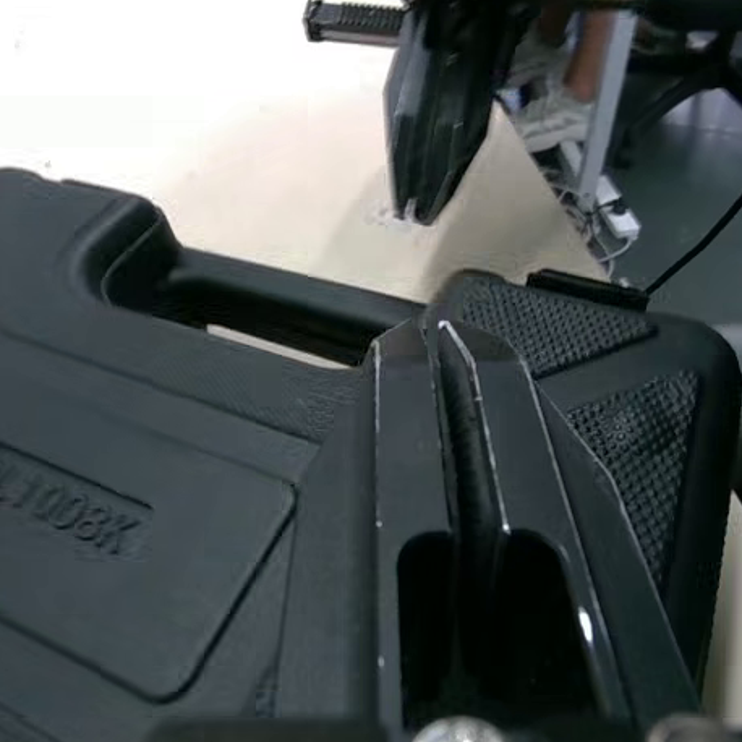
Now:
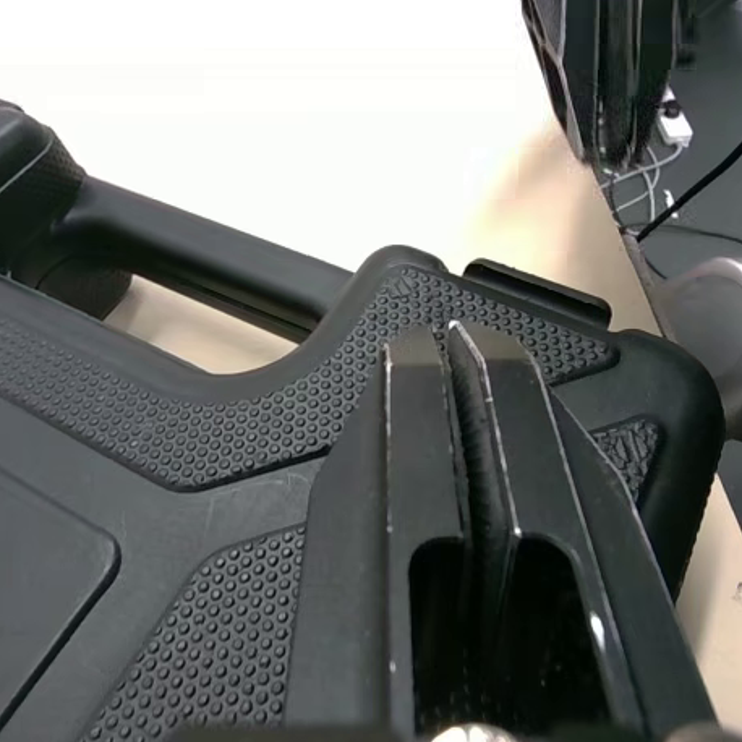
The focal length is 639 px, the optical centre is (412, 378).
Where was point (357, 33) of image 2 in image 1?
[355, 151]
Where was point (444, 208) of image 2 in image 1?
hidden
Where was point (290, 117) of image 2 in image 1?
[304, 224]
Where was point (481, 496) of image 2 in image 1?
on the gripper
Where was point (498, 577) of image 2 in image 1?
on the gripper
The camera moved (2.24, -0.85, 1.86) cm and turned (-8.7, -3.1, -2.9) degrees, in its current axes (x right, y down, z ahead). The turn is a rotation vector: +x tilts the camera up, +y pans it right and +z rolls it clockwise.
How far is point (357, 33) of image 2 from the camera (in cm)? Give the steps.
Same point in image 1: (355, 151)
Lens distortion: small
Without the rotation = (355, 151) rotated by (8.7, 3.1, 2.9) degrees = (402, 34)
Shift in x = 402 - 357 = 45 px
Pixels from centre = 402 - 412 = -10 px
Depth = (focal length * move right - pixels from centre * move ahead) / shift = (639 * 2.24 - (-10) * 1.86) / 45 = (1431.36 - (-18.6)) / 45 = 1449.96 / 45 = 32.2 cm
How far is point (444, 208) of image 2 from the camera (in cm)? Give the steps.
Same point in image 1: hidden, so can't triangulate
Depth by eye ≈ 23.4 cm
